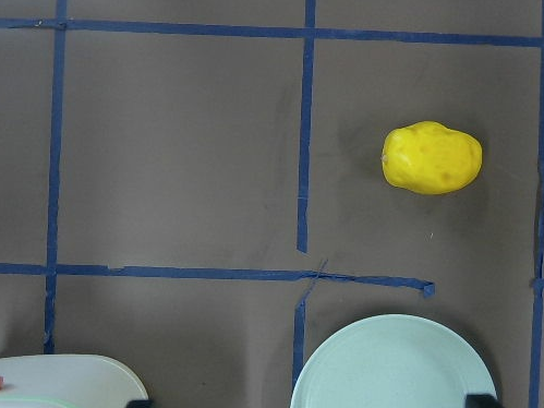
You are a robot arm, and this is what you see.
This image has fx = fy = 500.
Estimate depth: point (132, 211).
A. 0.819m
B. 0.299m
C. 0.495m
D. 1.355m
C.
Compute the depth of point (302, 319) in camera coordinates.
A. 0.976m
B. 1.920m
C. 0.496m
C.
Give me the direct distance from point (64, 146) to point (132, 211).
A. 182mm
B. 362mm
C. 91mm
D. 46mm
C.
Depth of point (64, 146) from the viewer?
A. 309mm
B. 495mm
B.
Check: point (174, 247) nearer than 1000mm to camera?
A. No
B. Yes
B.
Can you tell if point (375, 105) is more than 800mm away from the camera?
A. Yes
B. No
B.
